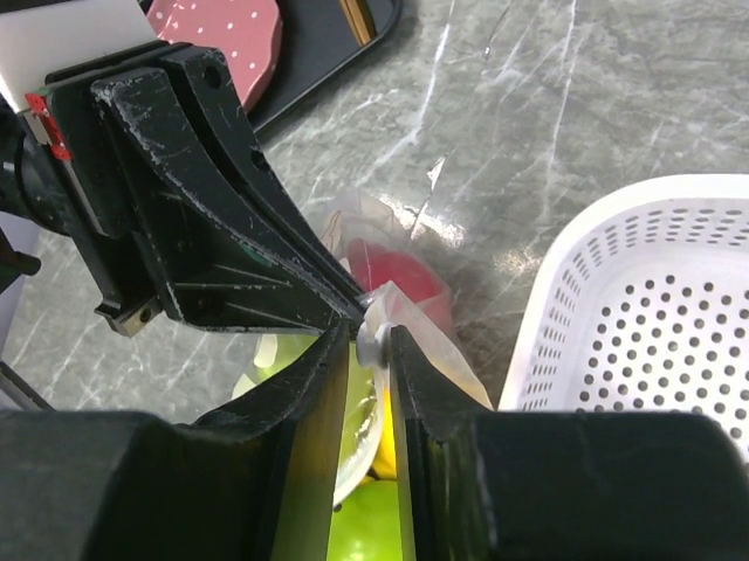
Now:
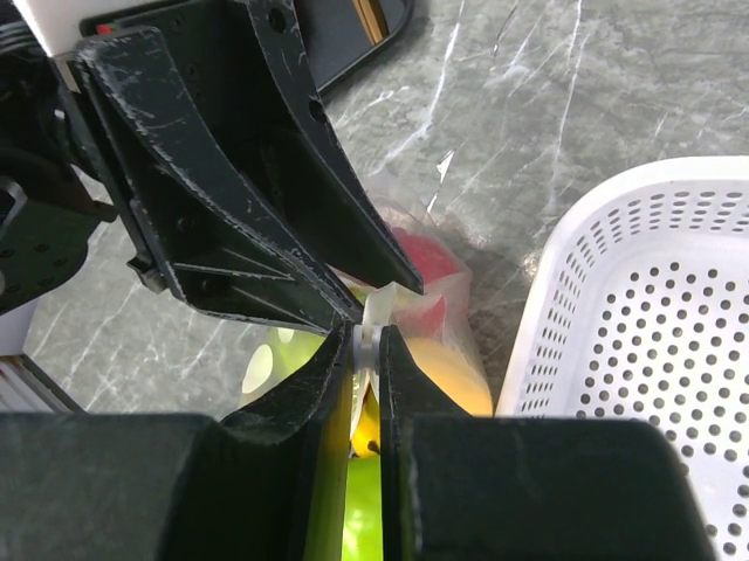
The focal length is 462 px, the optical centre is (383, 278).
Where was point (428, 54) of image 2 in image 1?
[418, 56]
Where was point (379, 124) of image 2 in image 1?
[368, 128]
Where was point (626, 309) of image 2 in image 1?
[621, 322]
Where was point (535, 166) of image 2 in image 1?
[528, 174]
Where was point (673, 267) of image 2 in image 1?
[669, 280]
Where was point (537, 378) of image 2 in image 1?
[533, 396]
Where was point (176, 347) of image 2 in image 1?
[161, 357]
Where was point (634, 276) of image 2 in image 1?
[630, 289]
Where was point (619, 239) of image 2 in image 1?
[615, 252]
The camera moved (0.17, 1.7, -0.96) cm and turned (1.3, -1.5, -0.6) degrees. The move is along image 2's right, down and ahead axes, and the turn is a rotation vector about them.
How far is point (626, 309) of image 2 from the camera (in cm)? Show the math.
In image 1: (621, 322)
Lens distortion: small
Corrected for the turn = (621, 322) rotated by (-1.3, 1.5, 0.6) degrees = (637, 336)
Disparity in y = 336 - 309 = 27 px
Pixels from centre = 336 - 278 = 58 px
Depth = (focal length * move down - pixels from centre * move ahead) / disparity = (462 * 1.7 - 58 * (-0.96)) / 27 = (785.4 - (-55.68)) / 27 = 841.08 / 27 = 31.2 cm
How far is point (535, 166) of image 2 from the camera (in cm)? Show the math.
In image 1: (528, 174)
Lens distortion: small
Corrected for the turn = (528, 174) rotated by (-1.3, 1.5, 0.6) degrees = (542, 186)
Disparity in y = 186 - 166 = 20 px
Pixels from centre = 186 - 278 = -92 px
Depth = (focal length * move down - pixels from centre * move ahead) / disparity = (462 * 1.7 - (-92) * (-0.96)) / 20 = (785.4 - 88.32) / 20 = 697.08 / 20 = 34.9 cm
